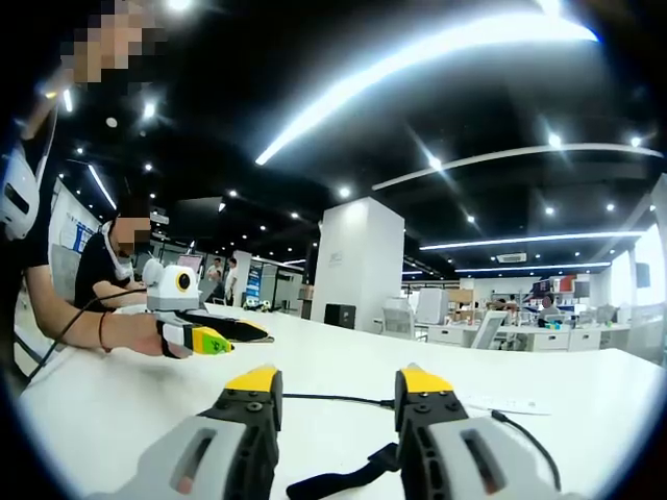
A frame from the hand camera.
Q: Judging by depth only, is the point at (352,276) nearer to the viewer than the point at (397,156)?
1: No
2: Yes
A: 1
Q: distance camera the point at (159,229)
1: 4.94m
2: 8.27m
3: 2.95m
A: 1
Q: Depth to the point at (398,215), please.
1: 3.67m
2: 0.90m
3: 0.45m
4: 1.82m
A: 1
